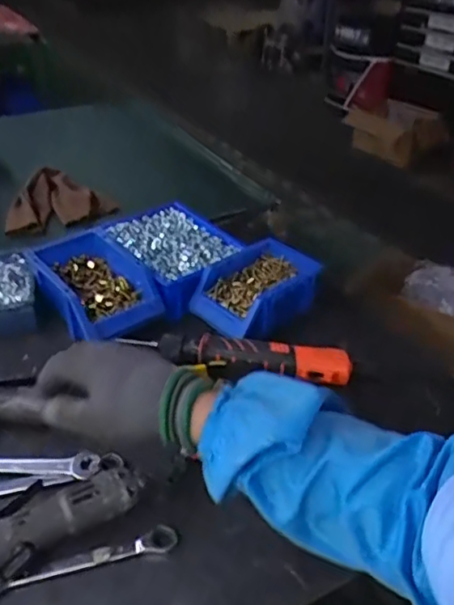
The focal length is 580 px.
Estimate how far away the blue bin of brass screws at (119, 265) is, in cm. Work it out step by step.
Opposite edges: (74, 234), (125, 334)
Physical size ≈ 15.1 cm
Apparent size = sqrt((125 - 74)^2 + (334 - 234)^2) = 112 px
Depth = focal length * physical size / apparent size = 580 * 15.1 / 112 = 78.2 cm
